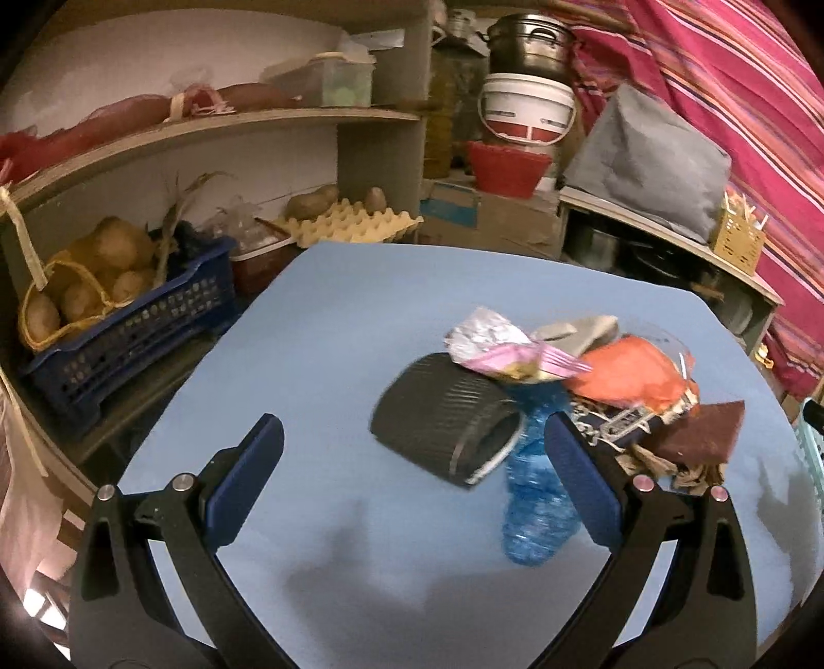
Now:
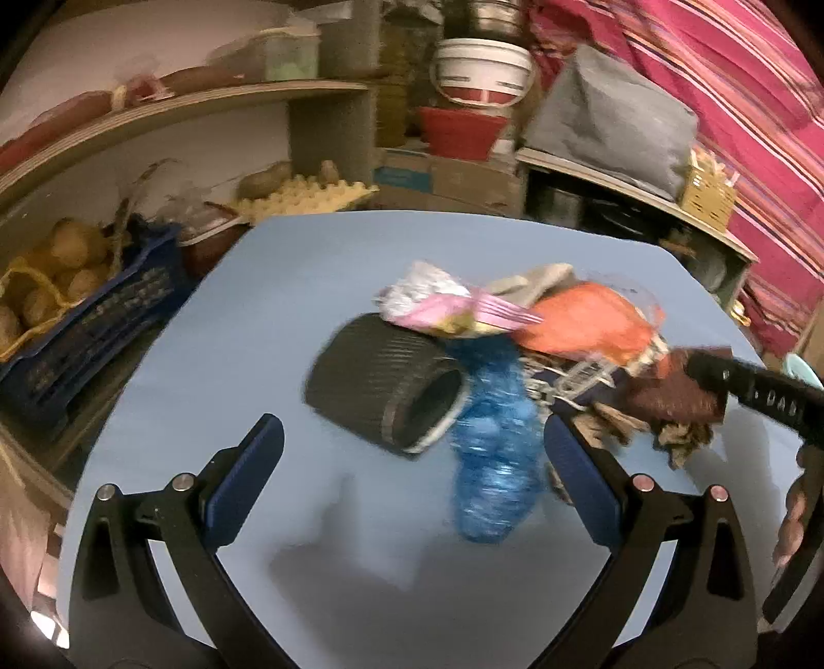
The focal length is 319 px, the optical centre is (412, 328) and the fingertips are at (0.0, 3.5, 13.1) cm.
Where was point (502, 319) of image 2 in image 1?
[559, 368]
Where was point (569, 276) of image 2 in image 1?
[615, 328]
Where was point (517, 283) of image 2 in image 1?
[567, 331]
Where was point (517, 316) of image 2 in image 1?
[572, 366]
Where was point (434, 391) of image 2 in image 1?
[498, 430]
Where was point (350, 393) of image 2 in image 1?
[420, 427]
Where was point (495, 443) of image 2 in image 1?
[548, 477]
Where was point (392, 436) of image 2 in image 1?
[456, 468]
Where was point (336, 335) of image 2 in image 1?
[404, 372]
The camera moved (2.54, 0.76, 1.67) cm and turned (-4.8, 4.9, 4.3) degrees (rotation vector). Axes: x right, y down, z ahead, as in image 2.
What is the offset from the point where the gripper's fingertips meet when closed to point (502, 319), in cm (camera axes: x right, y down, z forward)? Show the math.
In image 1: (559, 368)
Lens distortion: too large to triangulate
Depth: about 15.9 cm
Right of the camera = (x - centre x) * depth / focal length = (502 - 412) * 15.9 / 319 = 4.5 cm
Down from the camera = (y - centre y) * depth / focal length = (319 - 328) * 15.9 / 319 = -0.4 cm
From the fingertips = (right, down, depth) - fingertips = (4.5, -0.4, 15.9) - (0.0, 3.5, 13.1) = (4.5, -3.9, 2.8) cm
Would the fingertips close on that exact spot? no
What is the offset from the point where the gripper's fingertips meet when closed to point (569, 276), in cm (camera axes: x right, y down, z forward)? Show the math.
In image 1: (615, 328)
Lens distortion: too large to triangulate
Depth: about 20.7 cm
Right of the camera: about 11.3 cm
Down from the camera: about -3.7 cm
From the fingertips = (right, down, depth) - fingertips = (11.3, -3.7, 20.7) - (0.0, 3.5, 13.1) = (11.3, -7.2, 7.6) cm
Would the fingertips close on that exact spot? no
